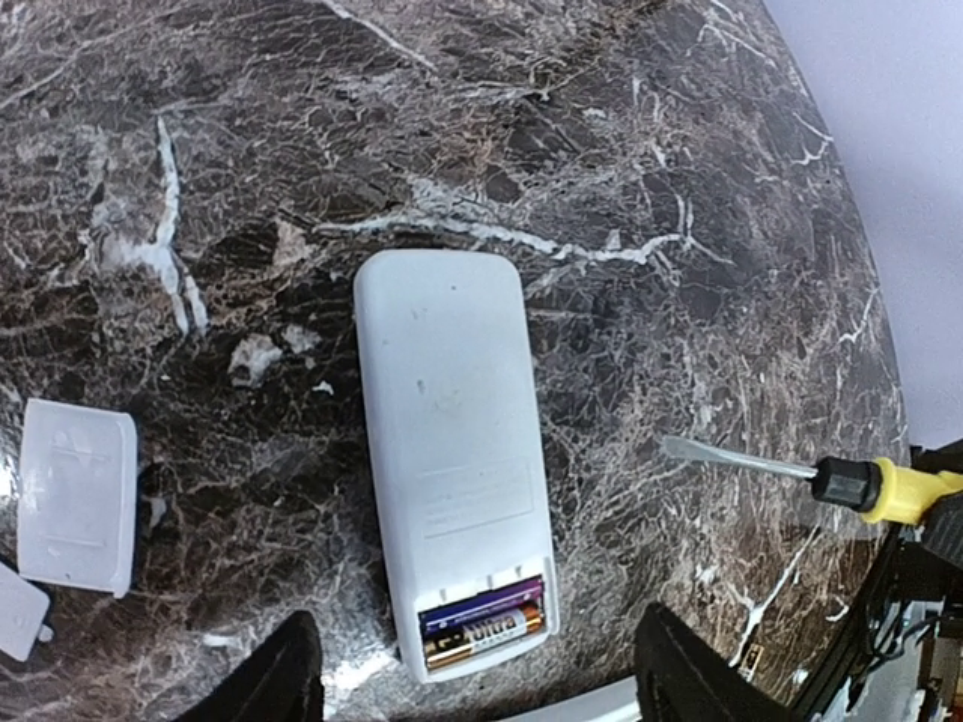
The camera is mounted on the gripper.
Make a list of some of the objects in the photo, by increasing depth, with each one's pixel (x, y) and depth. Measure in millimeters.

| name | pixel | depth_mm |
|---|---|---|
| white plastic part | [77, 500] | 104 |
| yellow screwdriver | [879, 489] | 108 |
| white plastic part | [453, 427] | 147 |

